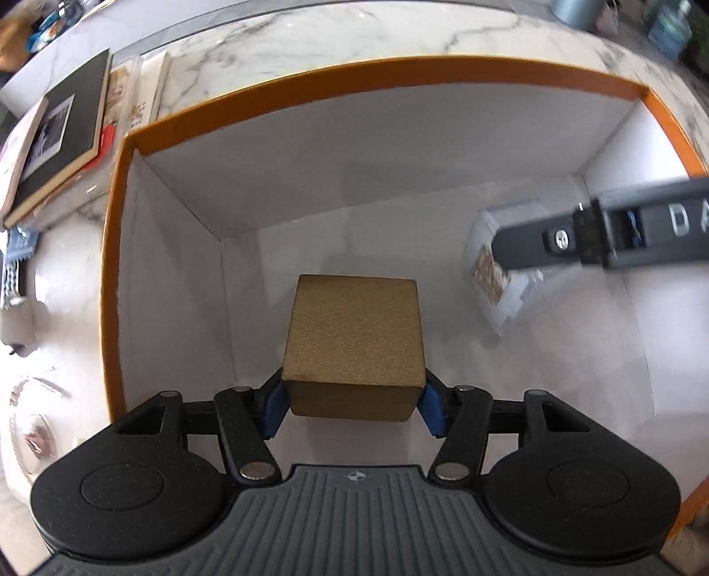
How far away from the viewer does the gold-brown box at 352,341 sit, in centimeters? Somewhere near 13 cm.
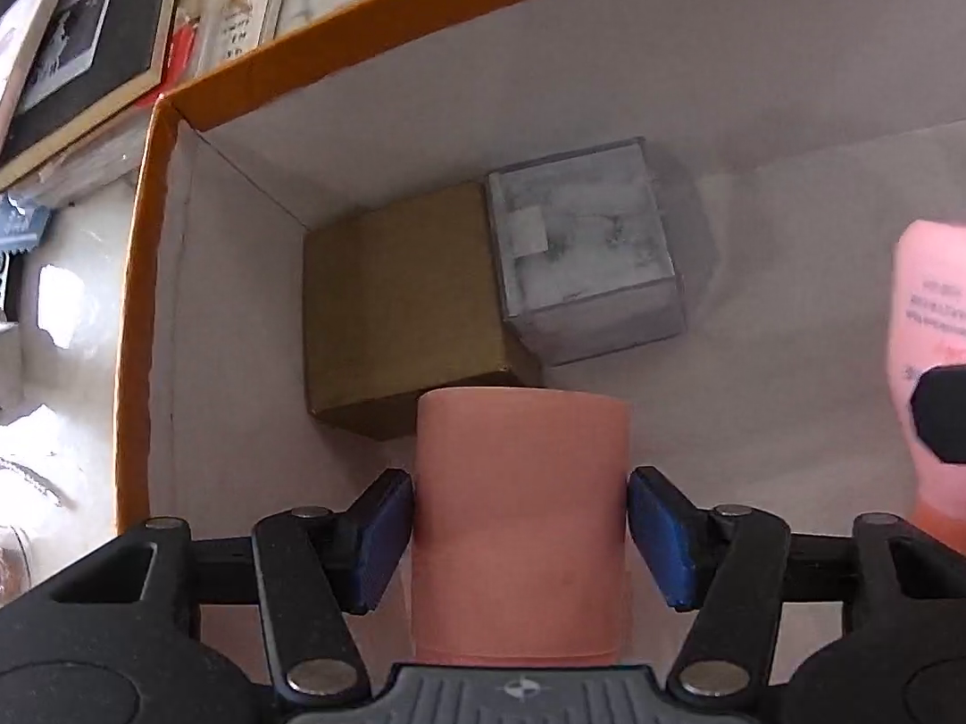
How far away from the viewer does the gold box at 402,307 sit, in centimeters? Somewhere near 18 cm.
